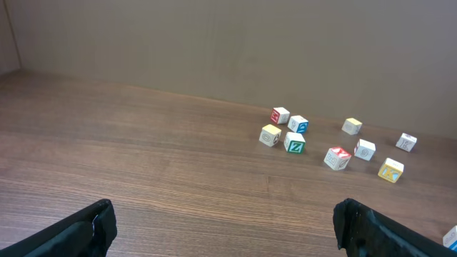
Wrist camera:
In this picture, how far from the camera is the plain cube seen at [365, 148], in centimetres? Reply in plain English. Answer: The camera is separated from the plain cube seen at [365, 148] by 47.1cm.
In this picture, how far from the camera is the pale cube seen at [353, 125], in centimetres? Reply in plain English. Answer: The camera is separated from the pale cube seen at [353, 125] by 56.5cm.
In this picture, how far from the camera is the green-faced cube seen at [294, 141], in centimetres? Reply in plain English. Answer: The camera is separated from the green-faced cube seen at [294, 141] by 44.7cm.
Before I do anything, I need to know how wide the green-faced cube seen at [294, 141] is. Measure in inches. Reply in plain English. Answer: The green-faced cube seen at [294, 141] is roughly 1.5in across.
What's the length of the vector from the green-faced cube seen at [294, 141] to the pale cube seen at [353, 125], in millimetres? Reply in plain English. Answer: A straight line from the green-faced cube seen at [294, 141] to the pale cube seen at [353, 125] would be 216mm long.
